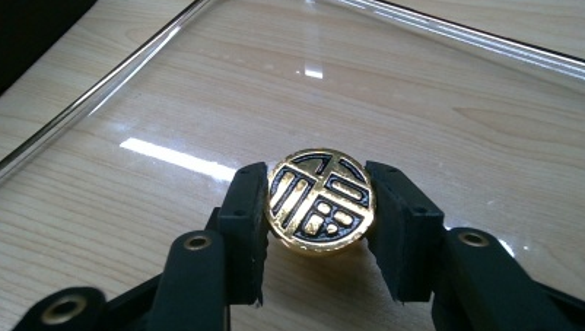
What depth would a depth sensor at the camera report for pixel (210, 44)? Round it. Somewhere near 17 cm.
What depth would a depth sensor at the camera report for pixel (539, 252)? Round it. Somewhere near 11 cm.
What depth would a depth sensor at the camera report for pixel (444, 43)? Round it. Somewhere near 17 cm.
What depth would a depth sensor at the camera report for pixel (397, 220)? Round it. Somewhere near 7 cm.
